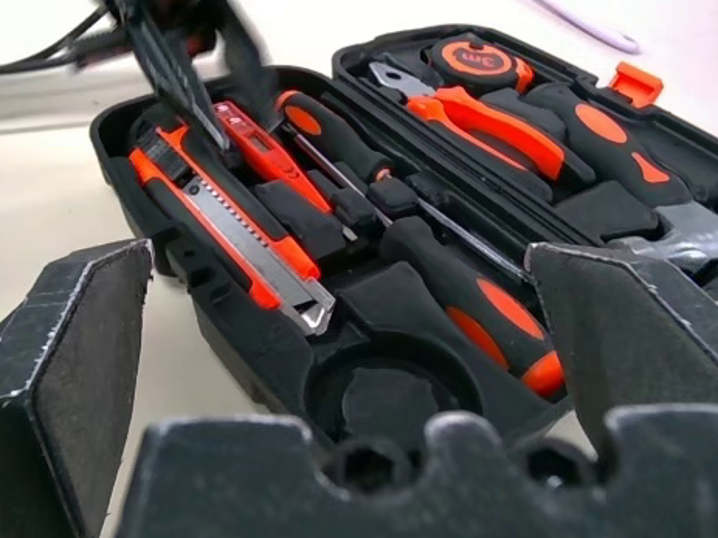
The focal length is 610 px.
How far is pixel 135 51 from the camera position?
25.4cm

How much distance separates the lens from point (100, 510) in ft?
0.228

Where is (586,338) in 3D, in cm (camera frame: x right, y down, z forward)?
(3.1, 0.9, 8.7)

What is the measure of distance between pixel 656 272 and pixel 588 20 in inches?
19.71

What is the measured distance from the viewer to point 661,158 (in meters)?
0.329

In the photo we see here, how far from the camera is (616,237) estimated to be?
0.277 meters

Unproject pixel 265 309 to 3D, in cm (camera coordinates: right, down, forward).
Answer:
(-3.4, 1.5, 22.3)

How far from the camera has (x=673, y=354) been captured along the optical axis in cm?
6.9

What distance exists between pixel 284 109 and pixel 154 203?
0.327ft

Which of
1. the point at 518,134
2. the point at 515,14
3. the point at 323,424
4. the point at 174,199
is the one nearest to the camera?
the point at 323,424

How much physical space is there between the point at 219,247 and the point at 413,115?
0.452ft

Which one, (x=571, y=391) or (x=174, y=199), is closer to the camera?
(x=571, y=391)

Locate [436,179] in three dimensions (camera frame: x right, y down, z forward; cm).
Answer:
(3.6, -4.3, 29.5)

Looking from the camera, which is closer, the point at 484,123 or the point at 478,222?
the point at 478,222

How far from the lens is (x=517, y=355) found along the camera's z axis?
0.220 m

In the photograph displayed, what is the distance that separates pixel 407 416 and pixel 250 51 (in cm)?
17.9

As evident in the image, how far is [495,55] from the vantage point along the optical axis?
401 millimetres

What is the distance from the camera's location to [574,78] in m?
0.392

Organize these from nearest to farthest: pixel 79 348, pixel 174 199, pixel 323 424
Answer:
pixel 79 348, pixel 323 424, pixel 174 199

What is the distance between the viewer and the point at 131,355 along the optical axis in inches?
3.42

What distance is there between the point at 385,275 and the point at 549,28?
35.4cm

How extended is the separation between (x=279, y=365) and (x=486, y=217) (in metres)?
0.122

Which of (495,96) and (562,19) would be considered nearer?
(495,96)
